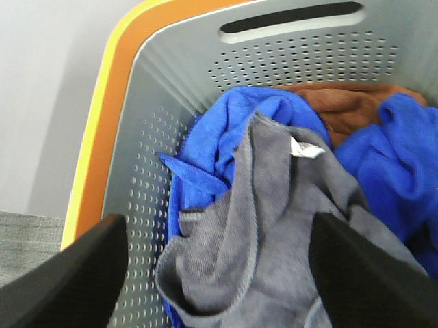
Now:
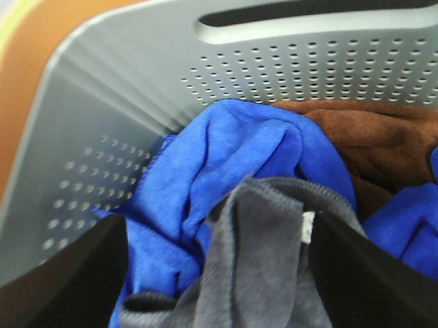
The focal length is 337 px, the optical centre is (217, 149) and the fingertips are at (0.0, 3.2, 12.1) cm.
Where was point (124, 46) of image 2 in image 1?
[175, 47]
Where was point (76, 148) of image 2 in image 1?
[148, 112]
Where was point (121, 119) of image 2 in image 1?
[171, 99]
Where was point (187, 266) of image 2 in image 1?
[220, 189]
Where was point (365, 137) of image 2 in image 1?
[335, 104]
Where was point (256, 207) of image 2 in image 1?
[263, 131]
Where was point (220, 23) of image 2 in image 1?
[233, 31]
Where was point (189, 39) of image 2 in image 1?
[214, 41]
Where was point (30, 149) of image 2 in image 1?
[126, 107]
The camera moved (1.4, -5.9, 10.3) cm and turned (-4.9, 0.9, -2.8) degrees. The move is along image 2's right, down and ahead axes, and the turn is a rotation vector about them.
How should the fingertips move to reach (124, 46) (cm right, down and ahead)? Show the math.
In image 1: (175, 47)
Lens distortion: small
With the camera's turn undone = (175, 47) rotated by (4.9, -0.9, 2.8) degrees = (174, 12)
Disparity in x = 174 - 124 = 50 px
Pixels from centre = 174 - 217 = -43 px
Depth = (focal length * move right - pixels from centre * move ahead) / disparity = (337 * 1.4 - (-43) * 10.3) / 50 = (471.8 - (-442.9)) / 50 = 914.7 / 50 = 18.3 cm
Right of the camera = (x - centre x) * depth / focal length = (124 - 217) * 18.3 / 337 = -5.1 cm
Down from the camera = (y - centre y) * depth / focal length = (46 - 149) * 18.3 / 337 = -5.6 cm
Offset = (right, down, depth) - fingertips = (-5.1, -5.6, 18.3) - (0.0, 3.2, 12.1) = (-5.1, -8.8, 6.2) cm
Would closing now pinch that exact spot? no
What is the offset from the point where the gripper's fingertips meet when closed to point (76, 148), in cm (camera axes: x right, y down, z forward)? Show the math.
In image 1: (148, 112)
Lens distortion: small
With the camera's turn undone = (148, 112) rotated by (4.9, -0.9, 2.8) degrees = (144, 79)
Disparity in y = 79 - 148 = -69 px
Pixels from centre = 79 - 149 = -70 px
Depth = (focal length * move down - pixels from centre * move ahead) / disparity = (337 * (-5.9) - (-70) * 10.3) / (-69) = (-1988.3 - (-721)) / (-69) = -1267.3 / (-69) = 18.4 cm
Right of the camera = (x - centre x) * depth / focal length = (76 - 217) * 18.4 / 337 = -7.7 cm
Down from the camera = (y - centre y) * depth / focal length = (148 - 149) * 18.4 / 337 = -0.1 cm
Offset = (right, down, depth) - fingertips = (-7.7, -0.1, 18.4) - (0.0, 3.2, 12.1) = (-7.7, -3.3, 6.3) cm
Would closing now pinch that exact spot? no
